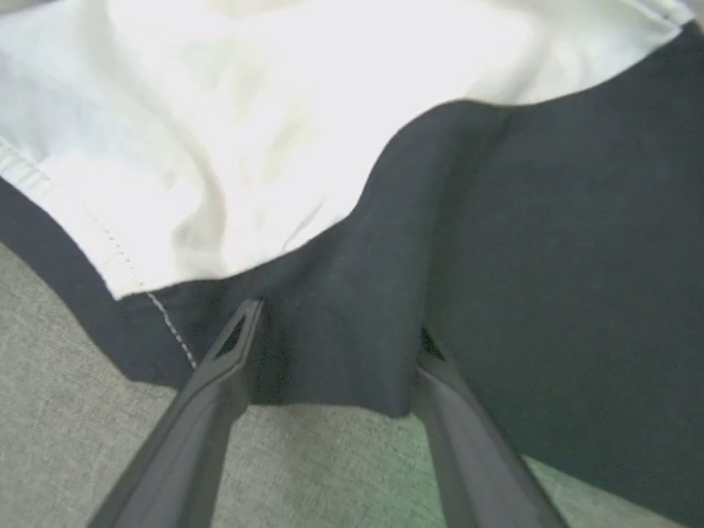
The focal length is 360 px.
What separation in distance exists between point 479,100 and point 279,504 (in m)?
0.129

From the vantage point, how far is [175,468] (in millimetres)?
59

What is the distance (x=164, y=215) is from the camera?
9.8 cm

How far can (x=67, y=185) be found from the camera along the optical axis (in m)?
0.099

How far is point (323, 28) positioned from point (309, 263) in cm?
6.9

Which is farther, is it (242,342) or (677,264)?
(677,264)

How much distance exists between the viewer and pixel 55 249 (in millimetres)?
96

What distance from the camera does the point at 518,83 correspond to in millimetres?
108

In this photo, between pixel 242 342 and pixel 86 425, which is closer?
pixel 242 342

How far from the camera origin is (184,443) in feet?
0.207

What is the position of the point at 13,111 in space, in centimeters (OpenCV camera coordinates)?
(-9.9, -4.5, 9.7)

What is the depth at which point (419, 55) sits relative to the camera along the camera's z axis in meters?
0.106

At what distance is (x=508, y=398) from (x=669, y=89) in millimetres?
103

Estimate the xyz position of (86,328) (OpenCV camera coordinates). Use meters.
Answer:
(-0.076, 0.018, 0.098)

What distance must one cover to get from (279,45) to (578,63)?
0.090 metres

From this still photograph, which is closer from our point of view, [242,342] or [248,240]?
[242,342]

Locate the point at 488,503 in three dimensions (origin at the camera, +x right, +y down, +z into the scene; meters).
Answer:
(0.022, 0.038, 0.059)

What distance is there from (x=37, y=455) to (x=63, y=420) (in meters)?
0.015

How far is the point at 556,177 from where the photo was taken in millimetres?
108

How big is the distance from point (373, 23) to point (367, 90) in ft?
0.065

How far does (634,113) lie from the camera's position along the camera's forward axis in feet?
0.361
